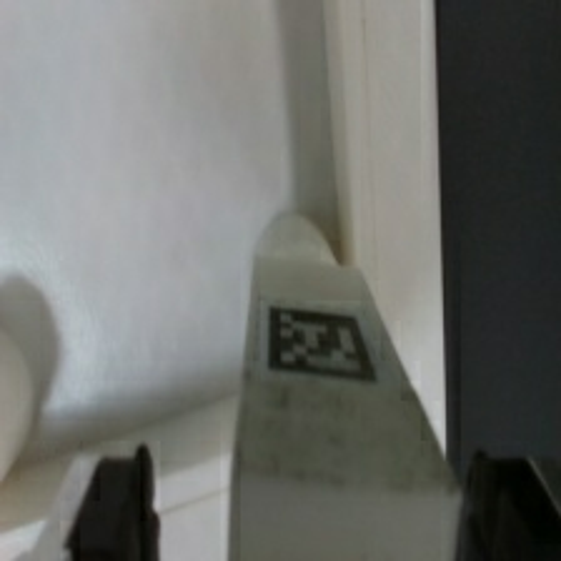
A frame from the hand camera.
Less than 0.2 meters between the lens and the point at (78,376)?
Yep.

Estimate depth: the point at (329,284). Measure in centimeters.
10.1 centimeters.

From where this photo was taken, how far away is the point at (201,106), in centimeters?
13.4 centimeters.

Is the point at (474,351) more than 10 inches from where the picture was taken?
Nope.

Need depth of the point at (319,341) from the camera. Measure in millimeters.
81 millimeters.

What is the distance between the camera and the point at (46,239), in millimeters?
136 millimeters.

